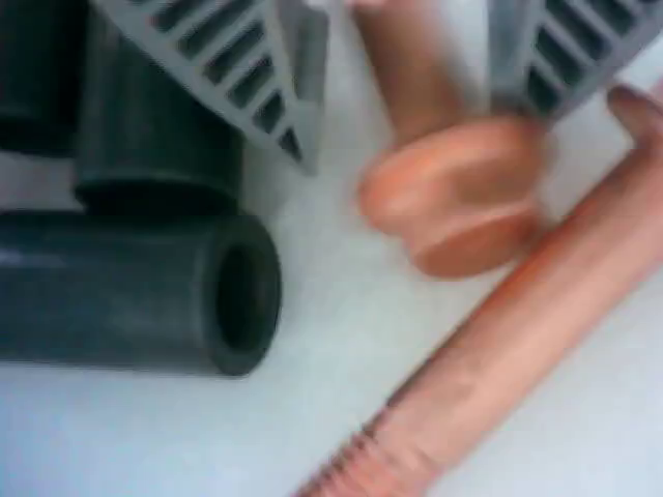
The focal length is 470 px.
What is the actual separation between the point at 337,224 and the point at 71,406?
90mm

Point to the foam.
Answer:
(343, 343)

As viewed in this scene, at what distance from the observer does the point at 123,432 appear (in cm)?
13.3

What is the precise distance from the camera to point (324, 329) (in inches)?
5.28

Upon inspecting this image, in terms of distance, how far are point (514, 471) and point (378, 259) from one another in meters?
0.085

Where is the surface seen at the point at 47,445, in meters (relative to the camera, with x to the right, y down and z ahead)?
(-0.078, 0.058, 0.134)

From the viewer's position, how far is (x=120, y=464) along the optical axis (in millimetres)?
135

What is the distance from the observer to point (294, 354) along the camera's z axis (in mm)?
135

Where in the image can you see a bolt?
(455, 197)

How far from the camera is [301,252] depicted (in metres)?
0.132

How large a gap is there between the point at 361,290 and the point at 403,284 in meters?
0.013

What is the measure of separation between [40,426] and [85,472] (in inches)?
0.72

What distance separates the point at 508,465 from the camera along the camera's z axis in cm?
15.2

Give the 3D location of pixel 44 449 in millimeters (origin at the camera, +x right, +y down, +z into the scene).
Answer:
(-79, 59, 134)

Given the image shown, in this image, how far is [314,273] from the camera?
13.3 centimetres

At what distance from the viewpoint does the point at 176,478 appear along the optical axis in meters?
0.137
